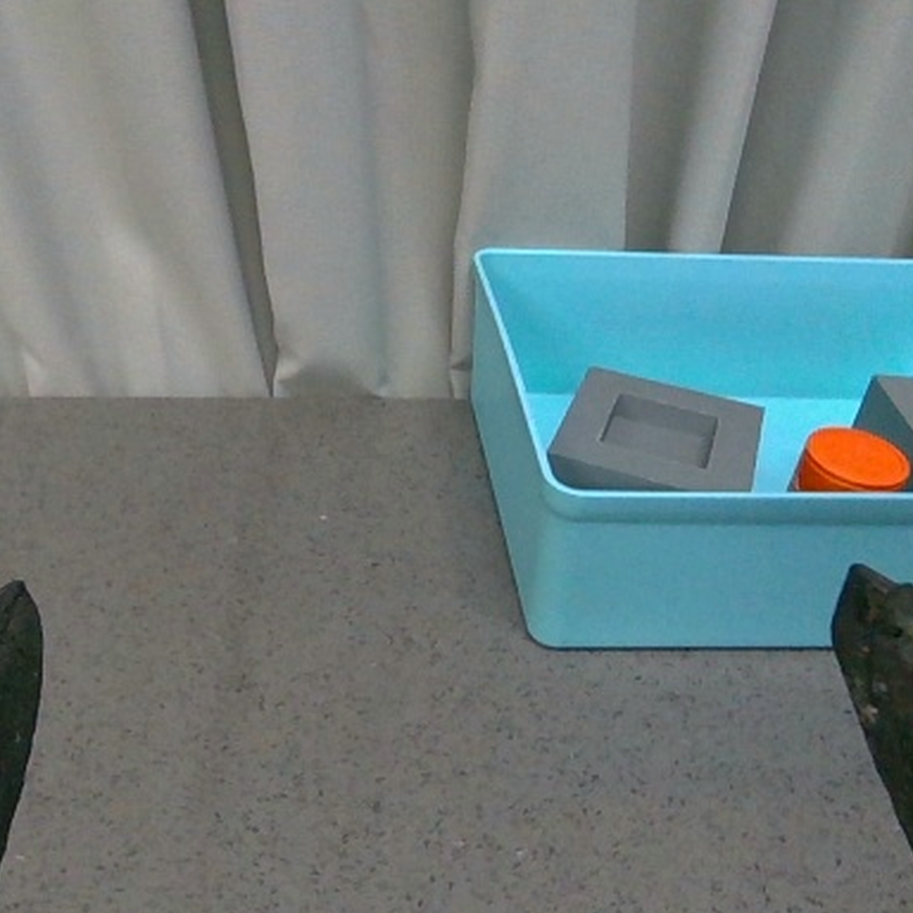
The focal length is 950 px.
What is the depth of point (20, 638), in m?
0.092
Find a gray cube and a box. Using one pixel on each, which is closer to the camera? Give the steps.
Gray cube: pixel (636, 433), depth ≈ 46.9 cm
Box: pixel (869, 322), depth ≈ 61.4 cm
Depths: 46.9 < 61.4
Answer: gray cube
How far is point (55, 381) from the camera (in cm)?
62.2
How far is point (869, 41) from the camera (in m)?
0.527
